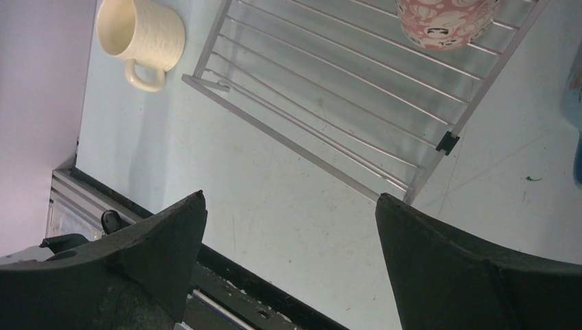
<question>With respect to the gripper, is the speckled pink mug at (443, 23) located on the left or on the right?</question>
<answer>Right, as far as I can tell.</answer>
<question>With respect to the gripper, is the cream mug at (140, 27) located on the left or on the right?</question>
<answer>Left, as far as I can tell.</answer>
